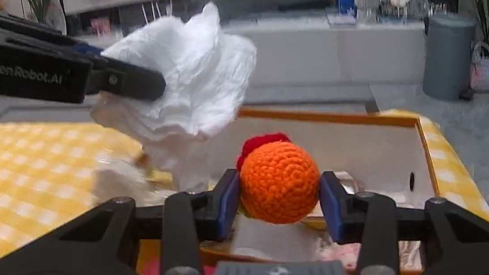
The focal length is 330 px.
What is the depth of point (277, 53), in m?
1.735
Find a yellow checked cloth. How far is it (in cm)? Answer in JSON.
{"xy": [8, 184], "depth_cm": 43.8}
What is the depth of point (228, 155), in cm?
43.9
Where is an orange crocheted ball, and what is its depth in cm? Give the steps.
Position in the image: (280, 176)
Endpoints: (279, 141), (279, 223)
Apparent size = 223 - 141 = 82 px
Physical size ~ 3.4 cm
Depth = focal length * physical size / apparent size = 330 * 3.4 / 82 = 13.7 cm
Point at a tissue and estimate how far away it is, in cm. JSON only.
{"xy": [205, 66], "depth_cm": 20.2}
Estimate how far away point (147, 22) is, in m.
1.921
